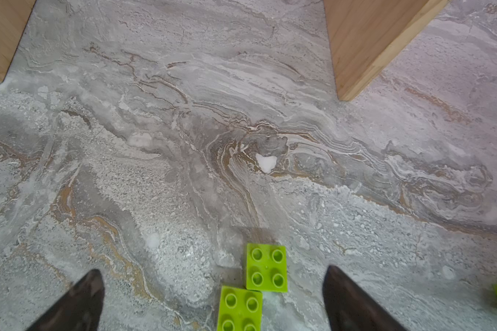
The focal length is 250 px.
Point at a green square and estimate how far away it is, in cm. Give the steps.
Pixel: (240, 302)
Edges: (218, 312), (261, 318)
Size in pixels = sqrt((261 - 218)**2 + (318 - 312)**2) = 43 px
Physical size ~ 3.2 cm
Distance = focal length * physical size / size in pixels = 250 * 3.2 / 43 = 18.6 cm
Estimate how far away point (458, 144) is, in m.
0.257
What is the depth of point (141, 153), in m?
0.248
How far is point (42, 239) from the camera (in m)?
0.218
